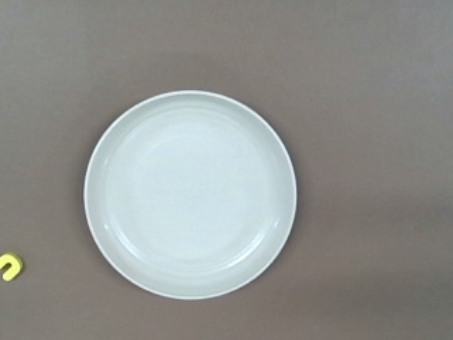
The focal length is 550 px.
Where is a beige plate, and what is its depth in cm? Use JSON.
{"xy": [189, 195], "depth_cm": 53.0}
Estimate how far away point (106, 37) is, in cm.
49.7
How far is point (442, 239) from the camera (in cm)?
55.0
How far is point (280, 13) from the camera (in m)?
0.494
